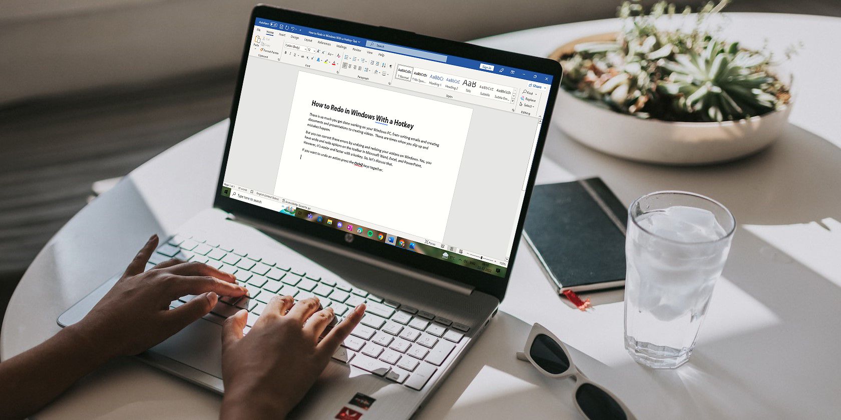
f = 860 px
[request] From end to end, how long is the laptop keyboard @ <366, 346> in cm? Answer in a sentence.
[reply] At its longest, the laptop keyboard @ <366, 346> measures roughly 28.2 cm.
[request] how wide would u say the black notebook @ <577, 234> is
In cm, please. Answer in a sentence.
[reply] The real-world width of the black notebook @ <577, 234> is close to 12.1 cm.
[request] What length does the glass of water @ <672, 273> have in cm? Answer in a sentence.
[reply] The overall length of the glass of water @ <672, 273> works out to 15.4 cm.
[request] Can you tell how far the white ceramic bowl planter @ <663, 133> is from the camera in cm? Answer in a sentence.
[reply] From where the picture was taken, the white ceramic bowl planter @ <663, 133> is about 99.2 cm away.
[request] The glass of water @ <672, 273>: how wide in cm? Answer in a sentence.
[reply] The width across the glass of water @ <672, 273> works out to 7.6 cm.
[request] Tell me how wide the laptop lid @ <388, 141> is. In cm, please. Answer in a sentence.
[reply] Width-wise, the laptop lid @ <388, 141> comes in at 30.8 cm.
